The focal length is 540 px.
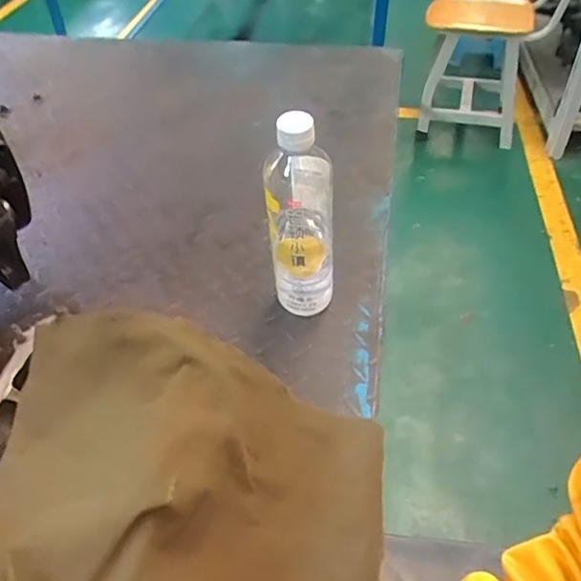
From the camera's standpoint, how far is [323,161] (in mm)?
481

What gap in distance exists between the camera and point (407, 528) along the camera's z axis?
1.075m

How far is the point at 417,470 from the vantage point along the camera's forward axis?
3.726ft

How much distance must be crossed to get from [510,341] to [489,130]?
3.274ft

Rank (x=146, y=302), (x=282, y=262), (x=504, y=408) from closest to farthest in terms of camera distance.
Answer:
(x=282, y=262) → (x=146, y=302) → (x=504, y=408)

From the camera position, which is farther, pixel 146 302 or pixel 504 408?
pixel 504 408

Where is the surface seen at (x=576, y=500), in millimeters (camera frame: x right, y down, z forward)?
(204, 150, 386)

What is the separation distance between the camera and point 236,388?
39.9 centimetres

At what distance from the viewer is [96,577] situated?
11.11 inches

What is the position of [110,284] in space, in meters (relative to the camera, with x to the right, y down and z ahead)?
(-0.212, -0.007, 0.638)

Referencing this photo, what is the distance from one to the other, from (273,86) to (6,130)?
0.451 m

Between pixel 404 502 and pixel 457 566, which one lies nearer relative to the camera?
pixel 457 566

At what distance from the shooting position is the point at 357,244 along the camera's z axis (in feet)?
2.151

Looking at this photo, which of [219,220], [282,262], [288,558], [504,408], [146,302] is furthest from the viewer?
[504,408]

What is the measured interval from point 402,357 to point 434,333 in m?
0.147

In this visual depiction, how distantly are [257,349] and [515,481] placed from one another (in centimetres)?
84.3

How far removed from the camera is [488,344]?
4.729 ft

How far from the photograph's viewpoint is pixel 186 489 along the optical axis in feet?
1.051

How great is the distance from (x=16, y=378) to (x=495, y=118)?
221.1cm

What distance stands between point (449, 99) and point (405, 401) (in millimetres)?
1364

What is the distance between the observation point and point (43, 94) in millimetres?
974

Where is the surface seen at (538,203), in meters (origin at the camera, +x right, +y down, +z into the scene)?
(0.854, -0.301, 1.863)
